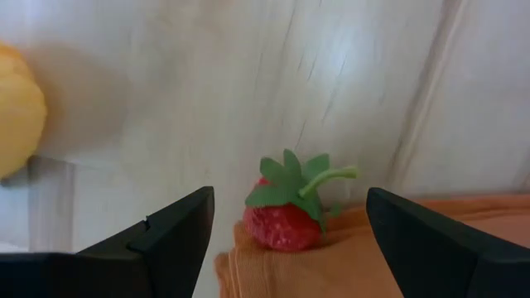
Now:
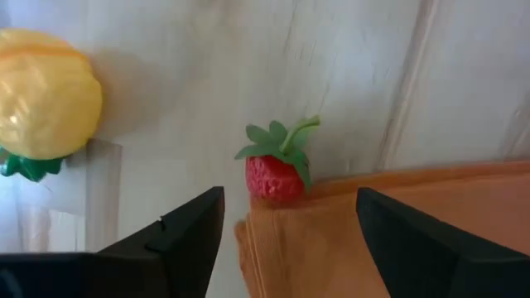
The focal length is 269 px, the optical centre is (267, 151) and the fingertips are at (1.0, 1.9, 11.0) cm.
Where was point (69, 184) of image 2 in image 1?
[7, 207]
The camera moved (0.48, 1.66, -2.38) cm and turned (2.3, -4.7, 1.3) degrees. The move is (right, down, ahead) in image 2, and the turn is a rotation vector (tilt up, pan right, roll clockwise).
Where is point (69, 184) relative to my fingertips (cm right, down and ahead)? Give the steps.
In image 1: (7, 207)
Lens distortion: small
Corrected for the turn = (7, 207) rotated by (-2.3, 4.7, -1.3) degrees = (46, 219)
Shift in y = 219 - 184 = 35 px
Pixels from centre = 219 - 151 = 68 px
Depth = (focal length · move down - pixels from centre · move ahead) / shift = (269 · 1.66 - 68 · (-2.38)) / 35 = (446.54 - (-161.84)) / 35 = 608.38 / 35 = 17.4 cm
Right of the camera ≈ -13.0 cm
Down from the camera ≈ 2.2 cm
Offset = (right, down, depth) - fingertips = (-13.0, 2.2, 17.4) - (1.0, 1.9, 11.0) = (-14.0, 0.3, 6.4) cm
If I closed now, would that point be between the fingertips? no
